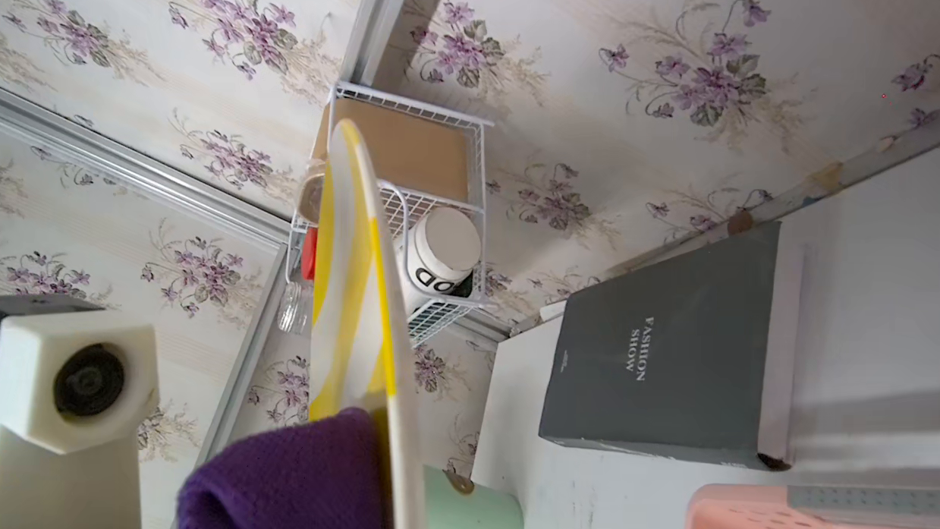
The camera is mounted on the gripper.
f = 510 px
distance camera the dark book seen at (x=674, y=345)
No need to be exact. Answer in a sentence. By my estimate, the dark book seen at (x=674, y=345) is 455 mm from the camera.
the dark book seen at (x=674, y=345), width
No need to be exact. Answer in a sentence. Width-wise, the dark book seen at (x=674, y=345) comes in at 176 mm.
